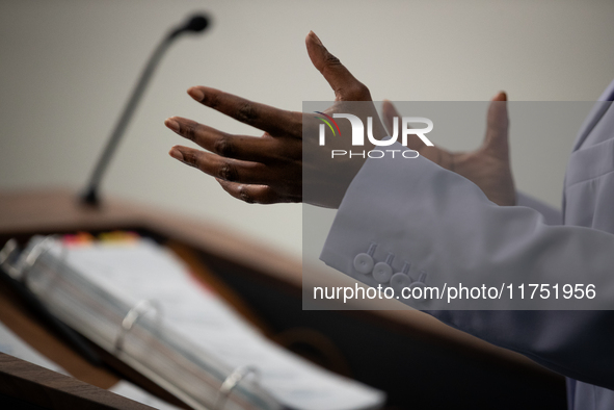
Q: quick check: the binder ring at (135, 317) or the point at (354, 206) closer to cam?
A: The point at (354, 206).
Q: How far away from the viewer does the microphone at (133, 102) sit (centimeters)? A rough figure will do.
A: 80 cm.
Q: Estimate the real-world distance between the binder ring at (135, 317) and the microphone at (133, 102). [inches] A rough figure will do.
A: 15 in.
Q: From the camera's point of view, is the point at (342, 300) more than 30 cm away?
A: Yes.
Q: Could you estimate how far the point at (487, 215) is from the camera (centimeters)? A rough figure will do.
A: 36 cm.
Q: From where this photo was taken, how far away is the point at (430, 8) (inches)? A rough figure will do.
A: 43 in.
